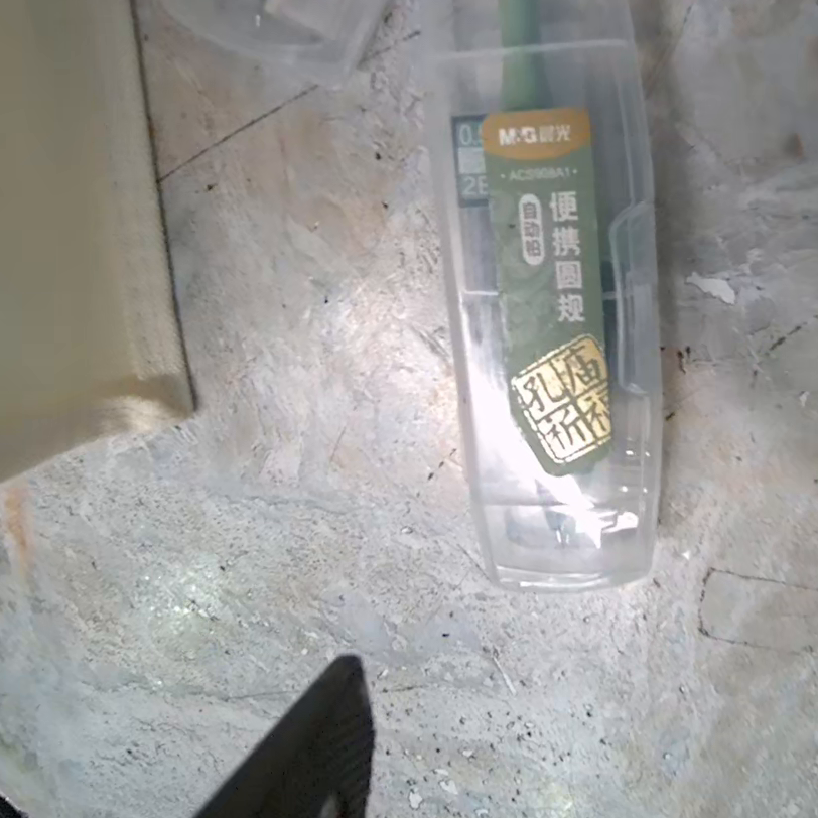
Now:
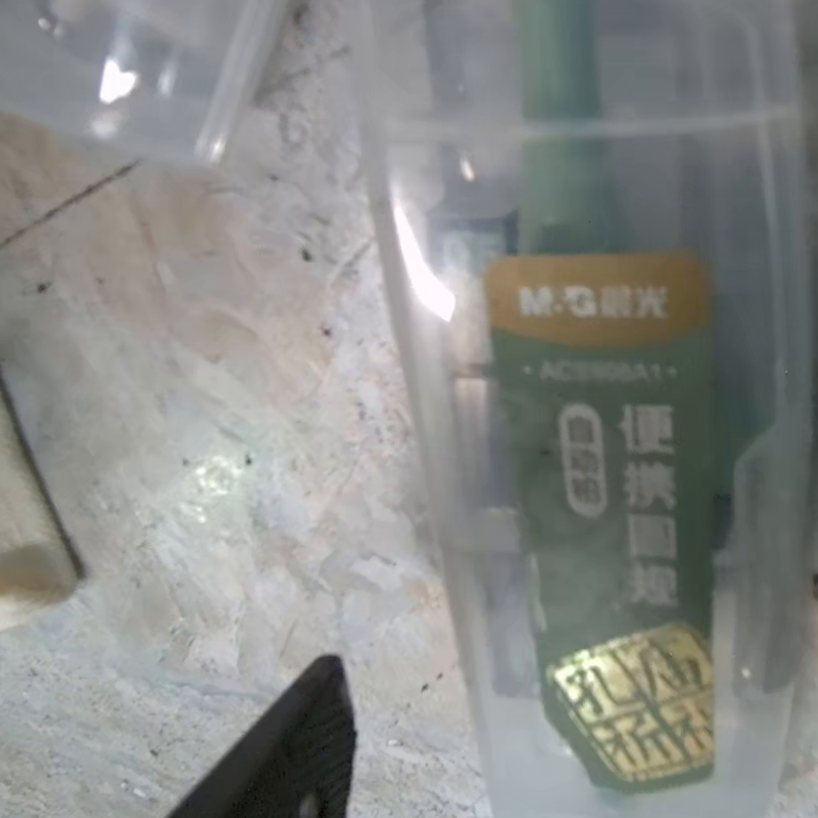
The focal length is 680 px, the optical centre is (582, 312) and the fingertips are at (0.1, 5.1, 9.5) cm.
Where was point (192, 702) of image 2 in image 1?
[260, 513]
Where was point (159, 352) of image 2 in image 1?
[278, 226]
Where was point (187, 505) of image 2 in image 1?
[280, 339]
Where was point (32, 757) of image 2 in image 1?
[122, 588]
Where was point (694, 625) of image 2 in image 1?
[595, 335]
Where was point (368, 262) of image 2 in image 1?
[414, 156]
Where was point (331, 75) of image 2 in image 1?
[402, 49]
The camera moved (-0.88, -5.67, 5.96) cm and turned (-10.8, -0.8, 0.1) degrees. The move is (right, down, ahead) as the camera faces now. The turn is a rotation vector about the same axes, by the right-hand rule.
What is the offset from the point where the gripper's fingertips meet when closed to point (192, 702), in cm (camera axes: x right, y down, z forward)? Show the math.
Match in image 1: (260, 513)
Lens distortion: small
Corrected for the turn = (260, 513) rotated by (10.8, 0.8, -0.1) degrees = (283, 379)
Disparity in y = 379 - 702 = -323 px
Pixels from centre = 379 - 312 = 67 px
Depth = (focal length * move down - pixels from centre * move ahead) / disparity = (680 * (-5.67) - 67 * 5.96) / (-323) = (-3855.6 - 399.32) / (-323) = -4254.92 / (-323) = 13.2 cm
Right of the camera ≈ -7.6 cm
Down from the camera ≈ 7.1 cm
Offset = (right, down, depth) - fingertips = (-7.6, 7.1, 13.2) - (0.1, 5.1, 9.5) = (-7.7, 2.0, 3.7) cm
Would the fingertips close on that exact spot? no
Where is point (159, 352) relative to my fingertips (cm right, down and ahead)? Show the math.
Match in image 1: (278, 226)
Lens distortion: small
Corrected for the turn = (278, 226) rotated by (10.8, 0.8, -0.1) degrees = (276, 92)
Disparity in y = 92 - 352 = -260 px
Pixels from centre = 92 - 312 = -220 px
Depth = (focal length * move down - pixels from centre * move ahead) / disparity = (680 * (-5.67) - (-220) * 5.96) / (-260) = (-3855.6 - (-1311.2)) / (-260) = -2544.4 / (-260) = 9.8 cm
Right of the camera = (x - centre x) * depth / focal length = (159 - 582) * 9.8 / 680 = -6.1 cm
Down from the camera = (y - centre y) * depth / focal length = (352 - 312) * 9.8 / 680 = 0.6 cm
Offset = (right, down, depth) - fingertips = (-6.1, 0.6, 9.8) - (0.1, 5.1, 9.5) = (-6.2, -4.5, 0.3) cm
Would the fingertips close on that exact spot? no
